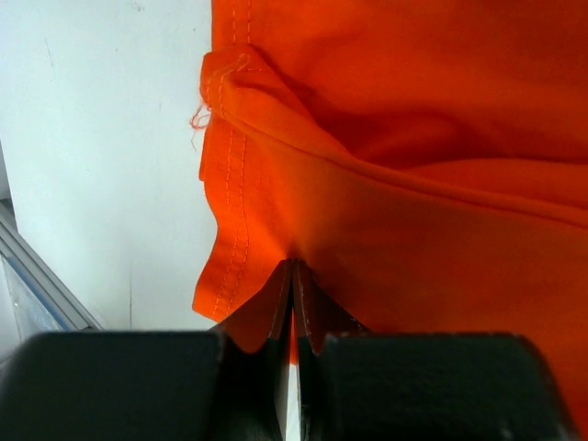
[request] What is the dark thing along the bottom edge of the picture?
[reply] My gripper's fingers
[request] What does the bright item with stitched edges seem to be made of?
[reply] It seems to be made of woven or knitted fabric.
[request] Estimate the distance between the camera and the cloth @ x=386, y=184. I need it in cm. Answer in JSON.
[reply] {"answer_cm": 10.9}
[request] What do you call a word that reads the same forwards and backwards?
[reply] A palindrome
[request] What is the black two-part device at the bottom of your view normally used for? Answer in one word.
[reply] Gripping
